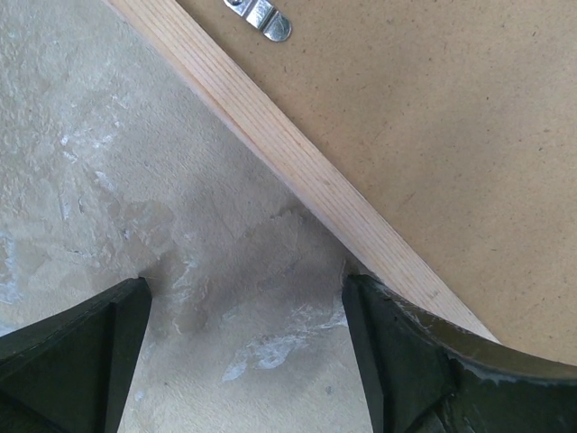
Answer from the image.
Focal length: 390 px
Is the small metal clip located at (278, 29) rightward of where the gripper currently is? yes
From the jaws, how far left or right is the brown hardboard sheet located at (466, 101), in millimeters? About 76 millimeters right, I think.
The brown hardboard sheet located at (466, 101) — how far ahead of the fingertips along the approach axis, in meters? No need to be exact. 0.04 meters.
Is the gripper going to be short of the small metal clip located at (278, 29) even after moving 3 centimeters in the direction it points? yes
